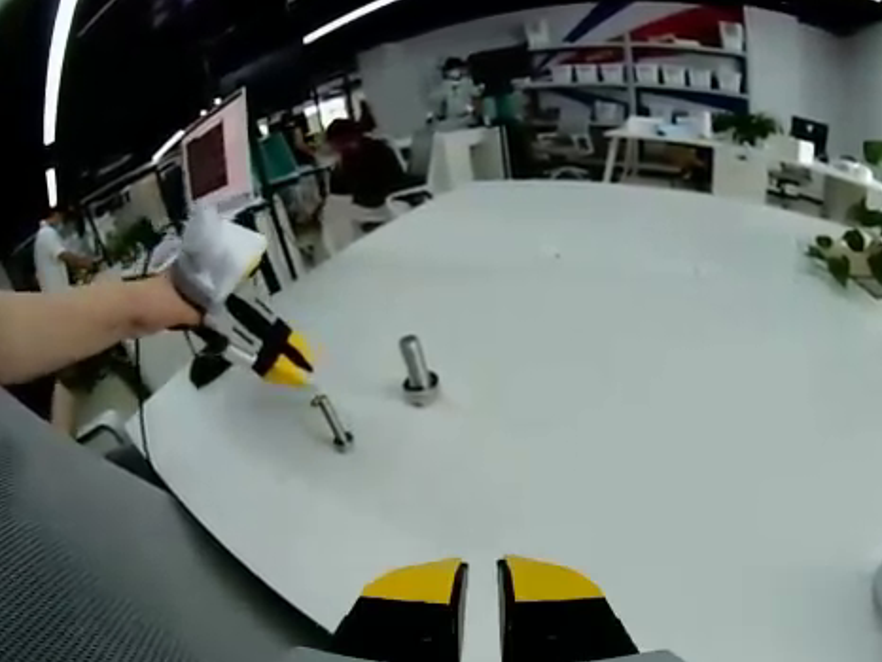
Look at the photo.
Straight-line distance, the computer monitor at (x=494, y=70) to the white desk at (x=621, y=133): 179.4 cm.
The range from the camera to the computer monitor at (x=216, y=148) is 62.6 cm.
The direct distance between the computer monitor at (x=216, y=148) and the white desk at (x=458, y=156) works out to 333.1 cm.
